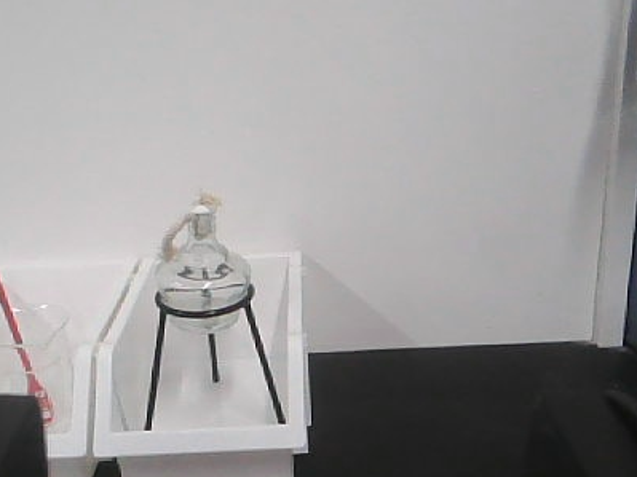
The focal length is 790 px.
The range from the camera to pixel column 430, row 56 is 0.696 meters.
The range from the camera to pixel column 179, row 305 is 0.601 meters.
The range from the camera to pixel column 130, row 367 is 0.609 meters.
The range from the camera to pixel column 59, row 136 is 0.707 meters.
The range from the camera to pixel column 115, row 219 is 0.738 meters.
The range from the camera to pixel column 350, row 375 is 0.749 meters.
